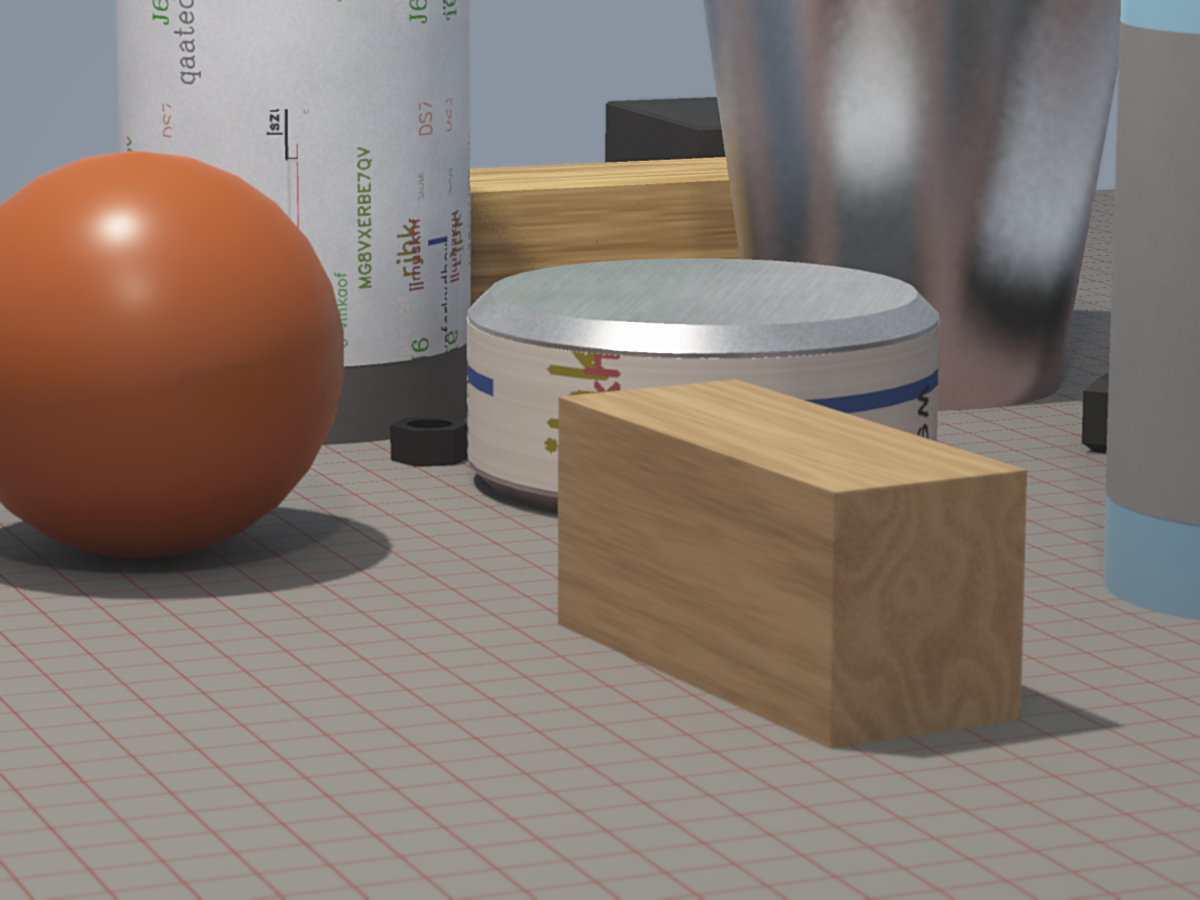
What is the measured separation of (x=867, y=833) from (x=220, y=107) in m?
0.28

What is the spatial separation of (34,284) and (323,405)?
0.05 m

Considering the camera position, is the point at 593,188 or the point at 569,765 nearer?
the point at 569,765

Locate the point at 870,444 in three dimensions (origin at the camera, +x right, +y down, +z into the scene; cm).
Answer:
(3.9, -0.1, 53.4)

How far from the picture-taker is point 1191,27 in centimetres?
56.6

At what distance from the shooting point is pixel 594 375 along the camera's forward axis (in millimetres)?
640

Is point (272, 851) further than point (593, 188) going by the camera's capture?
No

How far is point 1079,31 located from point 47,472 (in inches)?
9.66

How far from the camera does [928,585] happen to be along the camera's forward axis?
1.681 ft

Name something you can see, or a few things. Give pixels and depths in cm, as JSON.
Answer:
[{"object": "block", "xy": [794, 559], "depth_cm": 51.3}]

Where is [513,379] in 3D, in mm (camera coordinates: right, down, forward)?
(-15, -12, 652)

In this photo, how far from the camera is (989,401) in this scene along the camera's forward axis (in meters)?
0.75

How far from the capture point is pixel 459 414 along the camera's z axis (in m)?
0.73

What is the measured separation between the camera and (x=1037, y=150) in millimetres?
737

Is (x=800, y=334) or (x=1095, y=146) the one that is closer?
(x=800, y=334)

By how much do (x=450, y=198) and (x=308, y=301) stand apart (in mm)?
125

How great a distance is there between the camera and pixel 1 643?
564 millimetres

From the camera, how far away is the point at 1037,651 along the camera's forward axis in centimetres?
56.1
